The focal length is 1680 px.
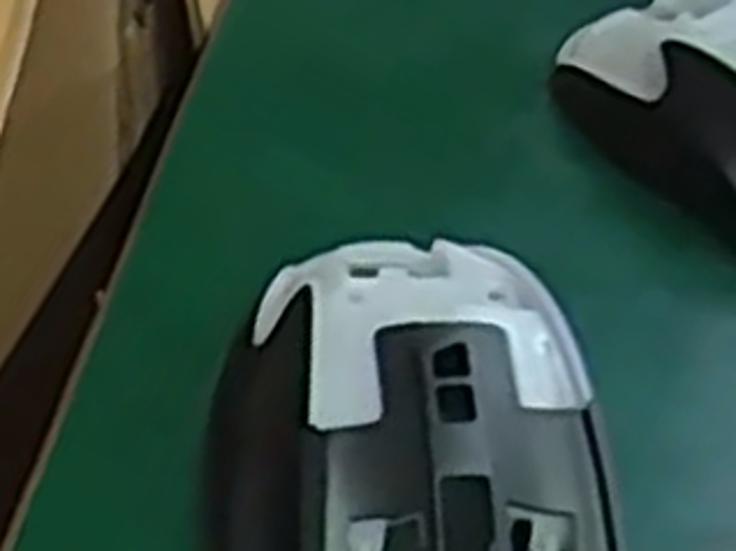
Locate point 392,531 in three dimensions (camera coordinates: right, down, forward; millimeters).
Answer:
(4, 45, 301)

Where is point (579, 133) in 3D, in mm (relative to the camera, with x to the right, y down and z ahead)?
(54, -36, 430)

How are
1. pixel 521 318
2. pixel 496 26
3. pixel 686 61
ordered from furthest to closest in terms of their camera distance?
pixel 496 26, pixel 686 61, pixel 521 318

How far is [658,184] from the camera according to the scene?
1.350 ft

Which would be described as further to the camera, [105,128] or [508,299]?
[105,128]

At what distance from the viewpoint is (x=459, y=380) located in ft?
1.01

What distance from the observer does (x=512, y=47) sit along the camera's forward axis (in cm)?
47.1

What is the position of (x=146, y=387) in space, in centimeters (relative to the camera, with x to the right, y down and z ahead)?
(-6.6, 3.4, 50.5)

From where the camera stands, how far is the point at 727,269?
1.280ft

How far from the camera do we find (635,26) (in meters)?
0.43

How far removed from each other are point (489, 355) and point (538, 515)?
0.03 m

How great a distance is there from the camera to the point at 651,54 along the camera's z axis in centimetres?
41.6

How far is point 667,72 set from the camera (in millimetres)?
405

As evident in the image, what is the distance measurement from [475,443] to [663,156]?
0.13m

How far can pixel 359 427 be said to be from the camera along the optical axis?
30.9cm

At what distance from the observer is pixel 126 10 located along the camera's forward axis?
46.5 cm

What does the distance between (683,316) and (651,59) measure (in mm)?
69

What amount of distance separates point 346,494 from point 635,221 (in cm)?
13.8

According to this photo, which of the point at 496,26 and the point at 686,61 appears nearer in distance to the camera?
the point at 686,61

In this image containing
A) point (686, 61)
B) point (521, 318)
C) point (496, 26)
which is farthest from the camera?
point (496, 26)

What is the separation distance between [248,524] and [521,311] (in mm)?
66

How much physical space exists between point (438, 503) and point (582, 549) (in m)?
0.03
